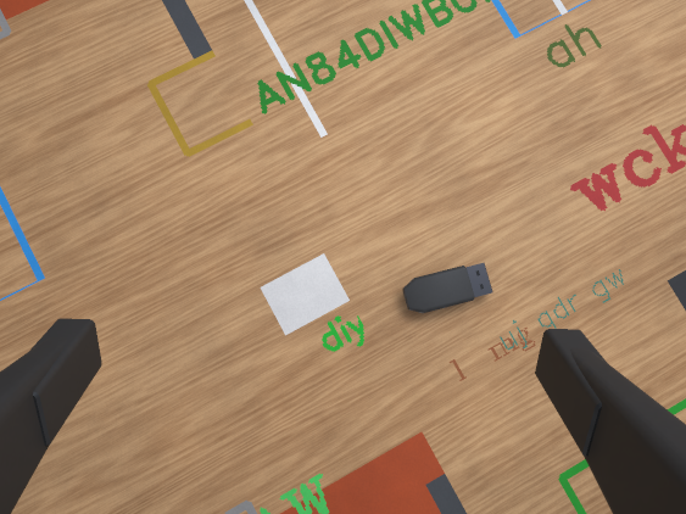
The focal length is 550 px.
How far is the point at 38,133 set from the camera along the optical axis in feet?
0.82

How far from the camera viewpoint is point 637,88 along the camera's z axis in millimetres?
273

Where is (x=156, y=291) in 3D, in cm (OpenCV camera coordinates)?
(-8.3, 1.5, 24.2)

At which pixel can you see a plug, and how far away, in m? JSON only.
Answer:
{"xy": [446, 288], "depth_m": 0.244}

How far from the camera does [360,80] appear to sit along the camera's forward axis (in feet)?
0.87

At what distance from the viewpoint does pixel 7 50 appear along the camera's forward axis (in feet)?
0.83

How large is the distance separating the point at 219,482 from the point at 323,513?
4.6 centimetres

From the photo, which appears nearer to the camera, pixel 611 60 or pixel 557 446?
pixel 557 446

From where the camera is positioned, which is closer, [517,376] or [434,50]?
[517,376]

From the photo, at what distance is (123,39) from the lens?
259 millimetres

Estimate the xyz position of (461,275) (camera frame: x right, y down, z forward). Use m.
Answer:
(0.052, 0.008, 0.245)

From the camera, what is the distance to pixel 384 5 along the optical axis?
0.888 ft

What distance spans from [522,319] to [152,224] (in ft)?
0.57

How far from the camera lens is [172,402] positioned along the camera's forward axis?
23.5 centimetres

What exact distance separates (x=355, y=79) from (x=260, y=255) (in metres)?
0.10

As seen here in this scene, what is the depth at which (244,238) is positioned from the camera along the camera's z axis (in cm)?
24.9

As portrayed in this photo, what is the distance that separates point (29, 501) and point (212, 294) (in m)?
0.12
